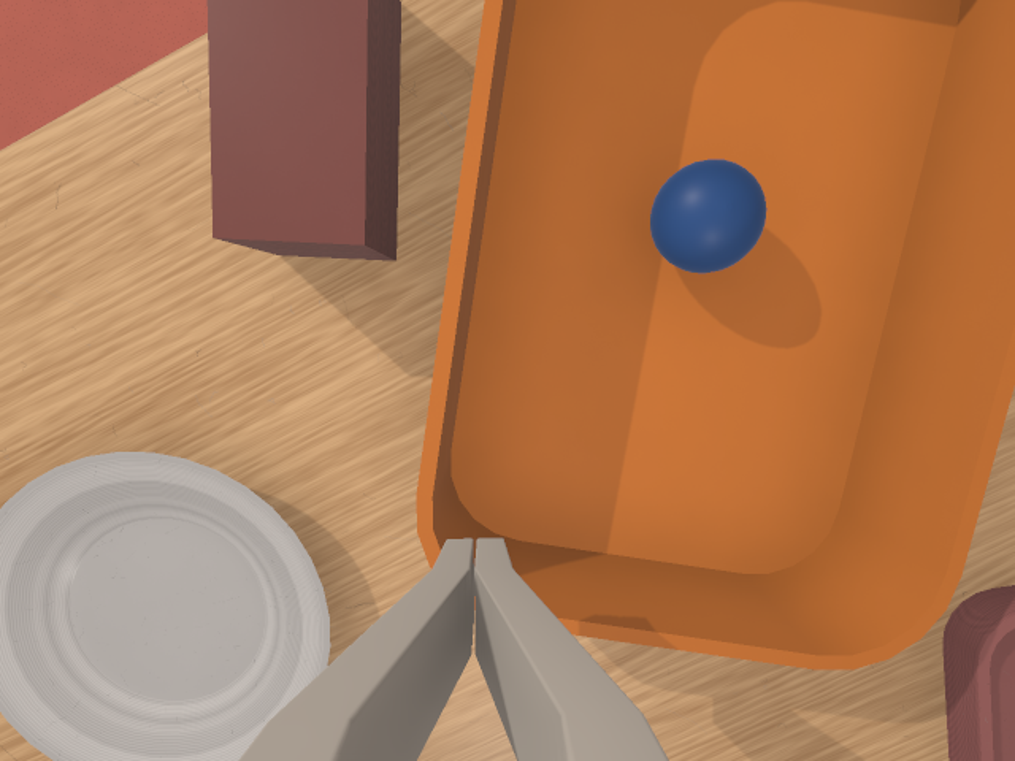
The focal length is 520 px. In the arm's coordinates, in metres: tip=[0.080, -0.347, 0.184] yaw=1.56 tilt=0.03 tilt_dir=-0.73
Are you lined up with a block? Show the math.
Block: at (305, 126)
Going straight down, the gripper lands at: (487, 475)
Offset right in the picture ≈ -0.058 m
Offset up in the picture ≈ 0.136 m
Picture right, in the arm's axes = (cos(yaw), sin(yaw)) = (cos(1.56), sin(1.56)) = (0.011, 1.000)
Picture up, in the arm's axes = (-sin(yaw), cos(yaw)) = (-1.000, 0.011)
Move = offset right × picture right + offset up × picture up = -0.058 × (0.011, 1.000) + 0.136 × (-1.000, 0.011) = (-0.137, -0.057) m
Target = tip + move = (0.080, -0.347) + (-0.137, -0.057) = (-0.057, -0.404) m
Length of the move = √((-0.137)² + (-0.057)²) = 0.148 m
Lined up (within 0.02 m)? 0.148 ≥ 0.02, so no
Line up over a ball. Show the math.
Ball: at (708, 216)
Going straight down, the gripper lands at: (487, 475)
Offset right in the picture ≈ 0.081 m
Offset up in the picture ≈ 0.108 m
Picture right, in the arm's axes = (cos(yaw), sin(yaw)) = (cos(1.56), sin(1.56)) = (0.011, 1.000)
Picture up, in the arm's axes = (-sin(yaw), cos(yaw)) = (-1.000, 0.011)
Move = offset right × picture right + offset up × picture up = 0.081 × (0.011, 1.000) + 0.108 × (-1.000, 0.011) = (-0.107, 0.082) m
Target = tip + move = (0.080, -0.347) + (-0.107, 0.082) = (-0.027, -0.265) m
Length of the move = √((-0.107)² + 0.082²) = 0.135 m
Lined up to begin with (within 0.02 m)? 0.135 ≥ 0.02, so no
